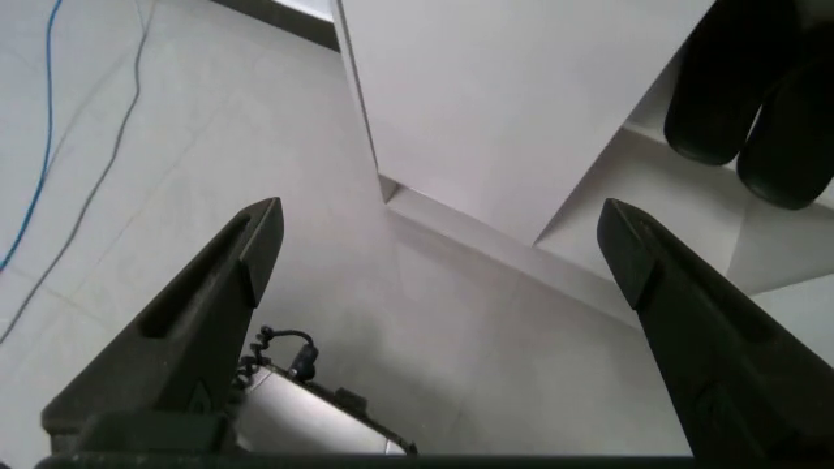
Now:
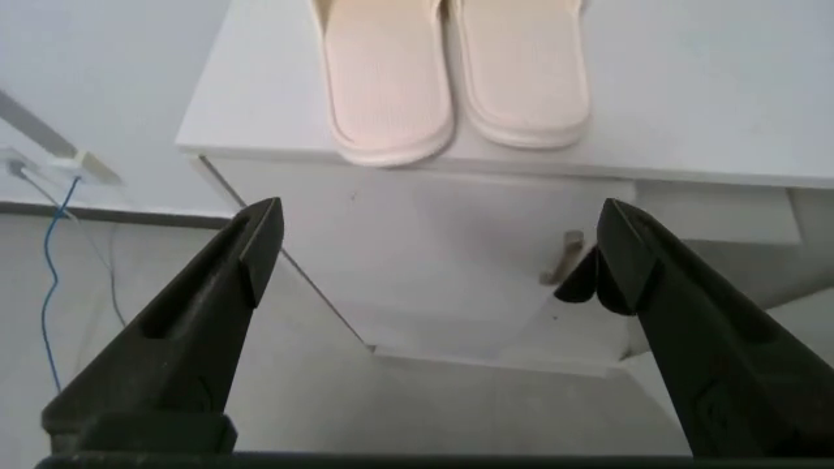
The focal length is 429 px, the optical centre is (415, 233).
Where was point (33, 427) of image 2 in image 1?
[16, 149]
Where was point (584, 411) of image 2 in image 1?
[600, 354]
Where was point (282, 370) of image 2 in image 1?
[274, 183]
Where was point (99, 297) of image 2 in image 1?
[125, 52]
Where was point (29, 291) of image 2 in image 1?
[63, 24]
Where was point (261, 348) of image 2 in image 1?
[262, 154]
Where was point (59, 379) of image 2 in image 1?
[57, 115]
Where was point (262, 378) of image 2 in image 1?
[251, 184]
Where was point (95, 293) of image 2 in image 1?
[122, 47]
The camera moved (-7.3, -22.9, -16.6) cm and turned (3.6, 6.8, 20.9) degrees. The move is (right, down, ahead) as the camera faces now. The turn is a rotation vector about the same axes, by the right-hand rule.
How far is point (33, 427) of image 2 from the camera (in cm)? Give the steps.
Same point in image 1: (16, 149)
Lens distortion: small
Corrected for the turn = (16, 149) rotated by (-3.6, -6.8, -20.9) degrees = (-90, 344)
Disparity in x = -90 - 33 = -123 px
Pixels from centre = -90 - 415 = -505 px
Depth = (focal length * move right - pixels from centre * move ahead) / disparity = (429 * (-7.3) - (-505) * (-16.6)) / (-123) = (-3131.7 - 8383) / (-123) = -11514.7 / (-123) = 93.6 cm
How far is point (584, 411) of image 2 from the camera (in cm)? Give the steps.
Same point in image 1: (600, 354)
Lens distortion: small
Corrected for the turn = (600, 354) rotated by (-3.6, -6.8, -20.9) degrees = (580, 313)
Disparity in y = 313 - 411 = -98 px
Pixels from centre = 313 - 233 = 80 px
Depth = (focal length * move down - pixels from centre * move ahead) / disparity = (429 * (-22.9) - 80 * (-16.6)) / (-98) = (-9824.1 - (-1328)) / (-98) = -8496.1 / (-98) = 86.7 cm
